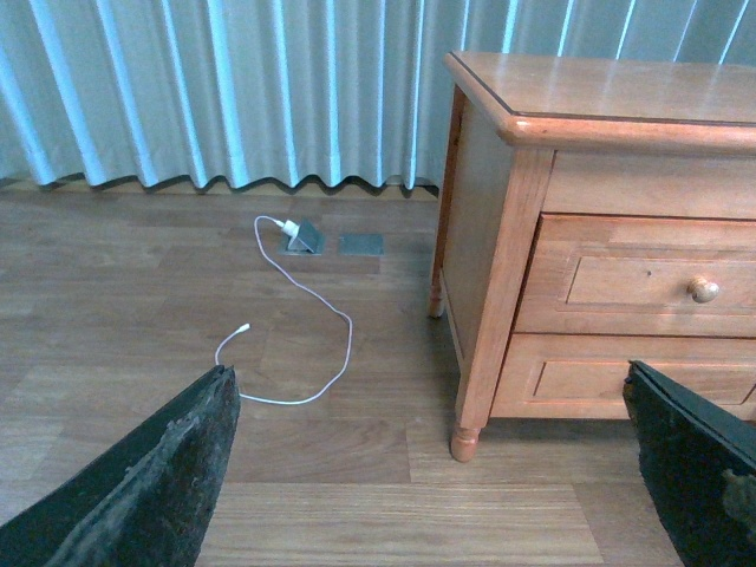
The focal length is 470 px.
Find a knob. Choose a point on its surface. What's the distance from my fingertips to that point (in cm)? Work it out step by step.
Where the fingertips would meet: pixel (419, 389), depth: about 10.2 cm
Knob: pixel (702, 289), depth: about 50.2 cm
Ahead = object depth - fingertip depth = 50.2 - 10.2 = 40.0 cm
Right of the fingertips: about 34.0 cm
Down from the fingertips: about -2.2 cm
Total distance = sqrt(ahead^2 + right^2 + down^2) = sqrt(40.0^2 + 34.0^2 + (-2.2)^2) = 52.5 cm
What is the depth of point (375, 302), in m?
1.056
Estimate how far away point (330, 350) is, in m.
0.922
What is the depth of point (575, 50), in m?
1.310
